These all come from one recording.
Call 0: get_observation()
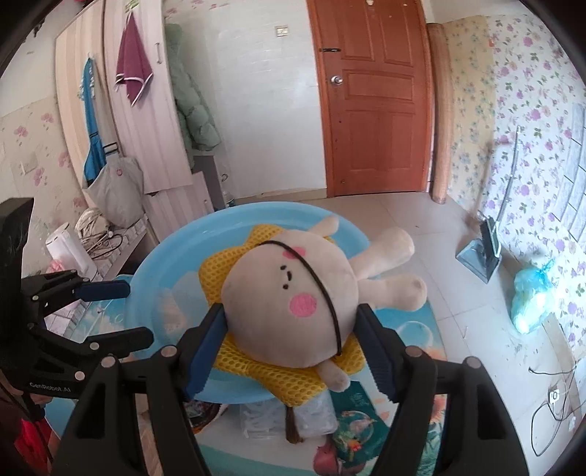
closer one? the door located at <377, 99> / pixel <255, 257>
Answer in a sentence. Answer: Pixel <255, 257> is nearer.
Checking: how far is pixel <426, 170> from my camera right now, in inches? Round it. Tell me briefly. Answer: 60 inches.
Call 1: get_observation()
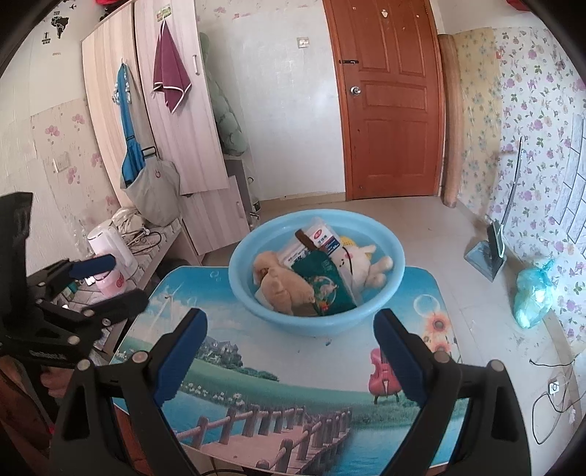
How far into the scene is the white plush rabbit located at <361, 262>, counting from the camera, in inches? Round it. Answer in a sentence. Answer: That's 12 inches.
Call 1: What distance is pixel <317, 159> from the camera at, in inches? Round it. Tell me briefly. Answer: Depth: 63 inches.
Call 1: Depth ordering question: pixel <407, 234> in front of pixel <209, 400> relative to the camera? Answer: No
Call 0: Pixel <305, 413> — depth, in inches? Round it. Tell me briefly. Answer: 6 inches.
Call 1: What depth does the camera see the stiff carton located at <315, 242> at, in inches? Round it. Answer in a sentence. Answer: I'd say 11 inches.
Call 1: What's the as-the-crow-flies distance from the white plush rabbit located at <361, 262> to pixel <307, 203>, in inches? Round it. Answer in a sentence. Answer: It comes to 61 inches.
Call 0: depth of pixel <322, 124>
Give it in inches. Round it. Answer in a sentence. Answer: It's about 53 inches away.
